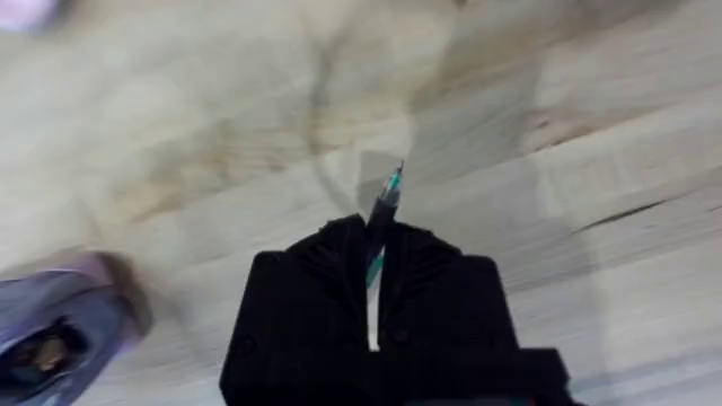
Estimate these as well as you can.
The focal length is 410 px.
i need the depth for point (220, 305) 32.3 cm
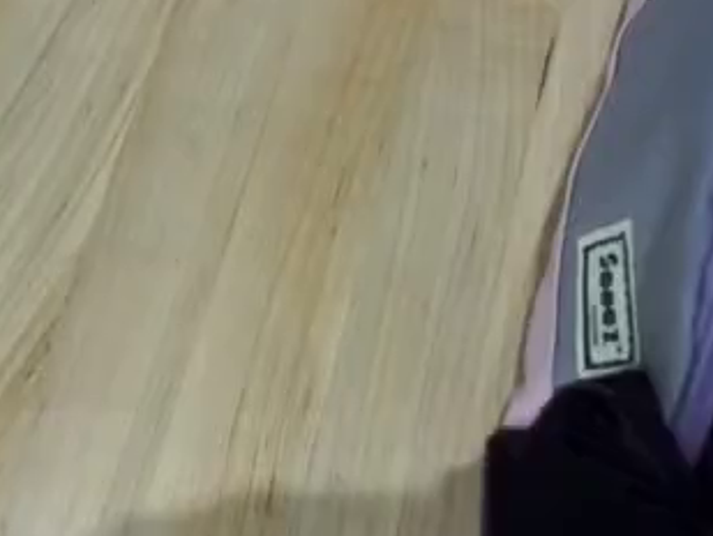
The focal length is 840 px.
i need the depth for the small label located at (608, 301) 17.7 cm
